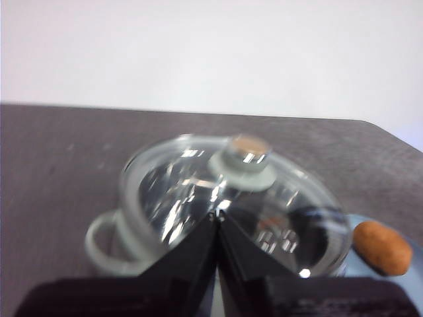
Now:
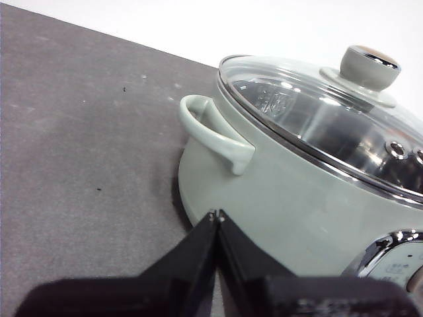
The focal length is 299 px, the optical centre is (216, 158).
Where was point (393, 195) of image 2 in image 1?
hidden
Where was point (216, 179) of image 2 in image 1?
hidden
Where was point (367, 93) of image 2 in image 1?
[247, 179]
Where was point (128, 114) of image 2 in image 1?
[55, 204]
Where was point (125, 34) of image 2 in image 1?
[44, 98]
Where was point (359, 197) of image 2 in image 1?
hidden
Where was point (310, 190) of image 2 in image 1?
hidden
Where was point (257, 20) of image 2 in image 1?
[172, 59]
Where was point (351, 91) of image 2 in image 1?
[234, 180]
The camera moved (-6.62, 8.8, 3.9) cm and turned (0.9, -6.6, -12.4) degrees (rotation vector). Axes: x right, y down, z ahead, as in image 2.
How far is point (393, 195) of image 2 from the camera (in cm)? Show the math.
Match in image 1: hidden, so can't triangulate
Depth ≈ 17.1 cm
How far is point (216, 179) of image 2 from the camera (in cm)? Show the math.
Match in image 1: hidden, so can't triangulate
Depth ≈ 21.7 cm
